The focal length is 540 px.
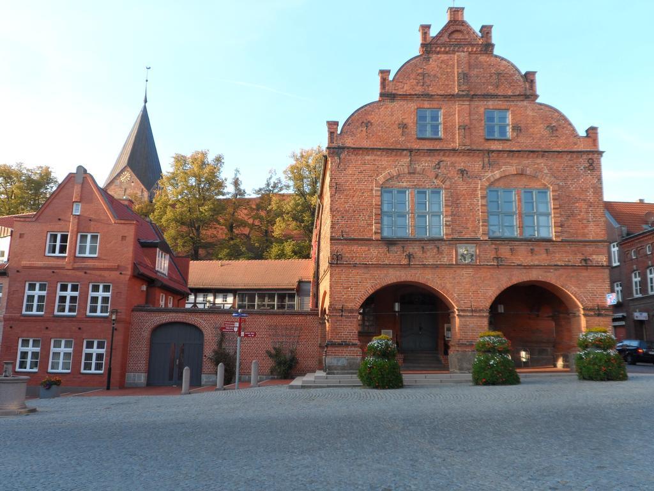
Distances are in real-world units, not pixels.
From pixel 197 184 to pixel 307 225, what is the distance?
30.7 feet

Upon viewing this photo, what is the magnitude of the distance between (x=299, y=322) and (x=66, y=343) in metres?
9.79

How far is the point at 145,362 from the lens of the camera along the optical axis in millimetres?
22734

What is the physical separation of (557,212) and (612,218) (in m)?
24.1

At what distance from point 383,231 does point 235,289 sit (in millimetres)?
18440

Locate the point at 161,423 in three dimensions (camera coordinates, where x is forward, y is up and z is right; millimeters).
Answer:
(10484, -3429, -3195)

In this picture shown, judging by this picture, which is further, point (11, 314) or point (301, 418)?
point (11, 314)

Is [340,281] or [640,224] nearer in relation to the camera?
[340,281]

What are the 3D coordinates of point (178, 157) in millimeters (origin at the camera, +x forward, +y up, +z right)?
(43812, 7074, -11961)

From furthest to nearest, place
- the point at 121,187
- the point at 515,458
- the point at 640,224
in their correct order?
the point at 121,187, the point at 640,224, the point at 515,458

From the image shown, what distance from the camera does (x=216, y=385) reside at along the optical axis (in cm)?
2100

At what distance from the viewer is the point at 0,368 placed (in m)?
22.4

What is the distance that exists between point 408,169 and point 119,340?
13567 mm

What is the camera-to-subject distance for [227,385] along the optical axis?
21828mm

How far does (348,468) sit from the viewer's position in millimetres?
6656

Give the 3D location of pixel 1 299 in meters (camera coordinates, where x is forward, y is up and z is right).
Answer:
(23.94, -2.38, -14.32)

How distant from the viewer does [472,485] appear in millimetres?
5918

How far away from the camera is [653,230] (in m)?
34.9

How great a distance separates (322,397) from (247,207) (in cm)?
3287

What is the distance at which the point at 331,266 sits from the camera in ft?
64.7

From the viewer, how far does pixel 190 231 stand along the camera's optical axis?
4369 centimetres

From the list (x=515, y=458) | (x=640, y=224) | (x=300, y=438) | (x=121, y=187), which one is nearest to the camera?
(x=515, y=458)

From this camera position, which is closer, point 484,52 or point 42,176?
point 484,52
